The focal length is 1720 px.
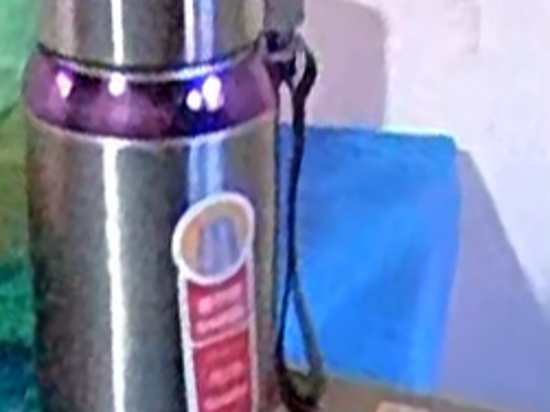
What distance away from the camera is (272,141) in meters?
0.541

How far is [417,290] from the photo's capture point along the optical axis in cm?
106.2

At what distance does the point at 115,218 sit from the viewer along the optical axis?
20.45 inches

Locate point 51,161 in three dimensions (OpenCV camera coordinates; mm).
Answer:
(-69, -14, 525)

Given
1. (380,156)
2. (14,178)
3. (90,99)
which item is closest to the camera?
(90,99)

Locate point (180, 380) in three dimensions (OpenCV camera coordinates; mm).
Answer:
(-30, 55, 540)

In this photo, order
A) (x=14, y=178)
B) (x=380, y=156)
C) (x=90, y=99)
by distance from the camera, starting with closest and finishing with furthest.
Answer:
(x=90, y=99) → (x=14, y=178) → (x=380, y=156)

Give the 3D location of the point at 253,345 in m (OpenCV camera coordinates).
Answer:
(-0.007, 0.045, 0.549)

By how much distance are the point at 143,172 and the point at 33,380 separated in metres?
0.124

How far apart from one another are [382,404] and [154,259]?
185mm

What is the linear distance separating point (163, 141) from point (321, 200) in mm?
497

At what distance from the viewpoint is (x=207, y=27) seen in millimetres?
508

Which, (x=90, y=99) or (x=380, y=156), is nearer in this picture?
(x=90, y=99)

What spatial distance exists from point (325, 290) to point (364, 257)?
4.0cm

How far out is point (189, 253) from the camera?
0.515 metres

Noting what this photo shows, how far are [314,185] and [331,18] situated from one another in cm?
11.5

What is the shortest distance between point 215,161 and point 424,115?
610 millimetres

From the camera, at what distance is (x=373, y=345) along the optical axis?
1.103 metres

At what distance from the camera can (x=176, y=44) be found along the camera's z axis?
1.676 feet

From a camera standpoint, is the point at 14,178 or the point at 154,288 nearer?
the point at 154,288

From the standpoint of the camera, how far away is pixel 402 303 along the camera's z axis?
1.074m

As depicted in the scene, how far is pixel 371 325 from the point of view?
1093 mm
